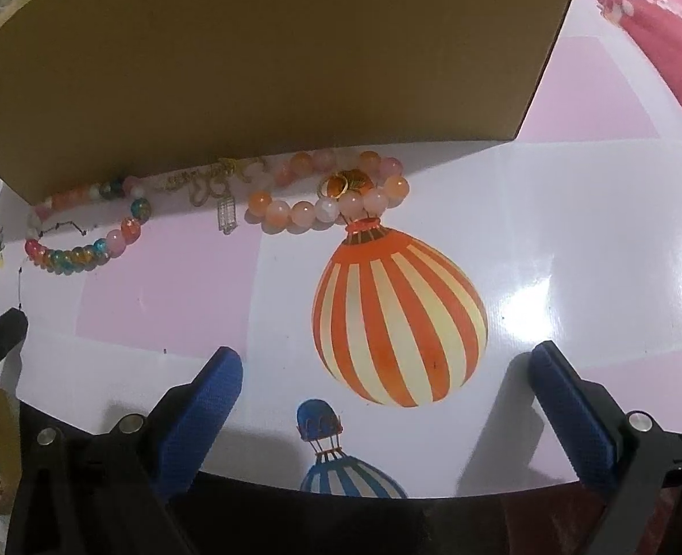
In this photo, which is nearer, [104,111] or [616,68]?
[104,111]

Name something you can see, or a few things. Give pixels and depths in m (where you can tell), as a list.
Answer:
- box [273,22]: 0.087 m
- peach bead bracelet [324,200]
- clear charm [227,215]

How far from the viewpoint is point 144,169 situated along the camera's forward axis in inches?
5.99

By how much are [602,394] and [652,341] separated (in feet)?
0.18

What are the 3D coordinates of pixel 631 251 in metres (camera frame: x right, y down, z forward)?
(0.113, -0.008, 0.104)

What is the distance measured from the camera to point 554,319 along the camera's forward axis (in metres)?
0.10

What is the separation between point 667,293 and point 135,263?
22.0 centimetres

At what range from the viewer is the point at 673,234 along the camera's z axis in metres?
0.10

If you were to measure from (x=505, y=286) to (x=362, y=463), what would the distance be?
7.6 cm

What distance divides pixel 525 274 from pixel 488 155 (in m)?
0.05

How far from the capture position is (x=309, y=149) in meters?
0.15

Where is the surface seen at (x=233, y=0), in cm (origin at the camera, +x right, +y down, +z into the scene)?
(-3.5, -8.1, 7.8)

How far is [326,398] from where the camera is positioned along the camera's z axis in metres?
0.11

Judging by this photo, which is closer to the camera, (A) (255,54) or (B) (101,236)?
(A) (255,54)

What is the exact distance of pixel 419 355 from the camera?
0.356 ft

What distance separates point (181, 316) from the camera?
0.403 feet

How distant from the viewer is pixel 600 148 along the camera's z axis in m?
0.12

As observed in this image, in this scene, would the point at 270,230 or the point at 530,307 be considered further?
the point at 270,230
